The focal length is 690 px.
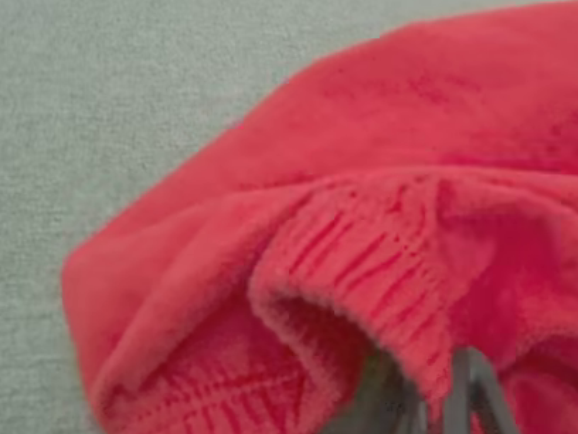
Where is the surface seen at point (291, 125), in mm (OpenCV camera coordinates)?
(1, -19, 155)

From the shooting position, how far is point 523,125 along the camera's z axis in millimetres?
150

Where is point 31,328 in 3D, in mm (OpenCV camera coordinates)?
(-59, 27, 170)

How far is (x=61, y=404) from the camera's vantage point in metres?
0.15

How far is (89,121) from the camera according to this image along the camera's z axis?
9.32 inches

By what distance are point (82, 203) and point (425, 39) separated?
0.10m

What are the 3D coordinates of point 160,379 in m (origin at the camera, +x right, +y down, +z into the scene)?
(-0.023, 0.030, 0.127)

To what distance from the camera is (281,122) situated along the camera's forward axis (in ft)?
0.51

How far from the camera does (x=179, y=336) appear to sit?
0.399 ft

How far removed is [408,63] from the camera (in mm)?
159

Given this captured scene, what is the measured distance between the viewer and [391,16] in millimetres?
327

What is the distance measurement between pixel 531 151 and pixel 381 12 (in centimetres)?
20.1

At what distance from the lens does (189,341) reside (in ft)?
0.41

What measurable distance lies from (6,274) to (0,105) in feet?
0.26

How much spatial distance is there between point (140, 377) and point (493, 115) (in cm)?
9.2

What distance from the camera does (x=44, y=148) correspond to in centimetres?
22.4
